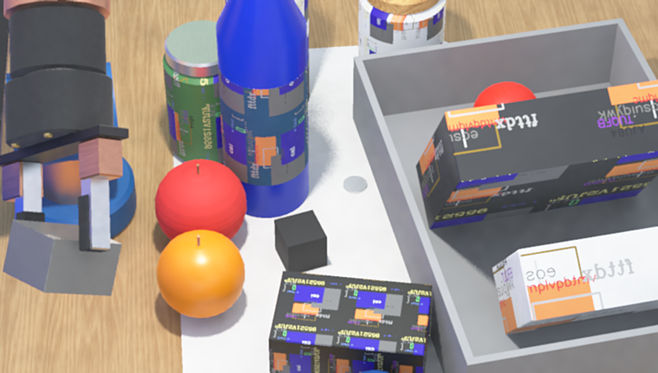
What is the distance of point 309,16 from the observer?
1.755 metres

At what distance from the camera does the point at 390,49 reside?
1621mm

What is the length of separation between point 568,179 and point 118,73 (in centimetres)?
48.6

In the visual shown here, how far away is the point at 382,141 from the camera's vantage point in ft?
4.952

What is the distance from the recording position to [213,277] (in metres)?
1.409

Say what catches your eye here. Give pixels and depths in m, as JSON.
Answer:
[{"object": "box", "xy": [540, 155], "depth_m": 1.396}, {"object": "block", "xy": [59, 259], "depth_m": 0.976}]

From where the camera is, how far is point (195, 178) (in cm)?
147.0

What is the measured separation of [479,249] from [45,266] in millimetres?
606

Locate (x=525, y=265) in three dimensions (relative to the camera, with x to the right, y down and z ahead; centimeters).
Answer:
(15.4, 6.2, 135.2)

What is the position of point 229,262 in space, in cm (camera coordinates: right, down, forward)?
(-8.2, 6.2, 141.9)

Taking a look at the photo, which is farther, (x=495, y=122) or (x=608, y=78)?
(x=608, y=78)

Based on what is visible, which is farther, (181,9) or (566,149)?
(181,9)

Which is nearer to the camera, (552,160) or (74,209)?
(552,160)

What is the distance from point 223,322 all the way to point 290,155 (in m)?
0.158

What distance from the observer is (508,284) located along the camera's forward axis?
139.9cm

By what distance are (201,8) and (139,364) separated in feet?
1.568

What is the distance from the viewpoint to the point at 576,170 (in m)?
1.419

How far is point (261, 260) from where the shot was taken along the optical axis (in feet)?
4.926
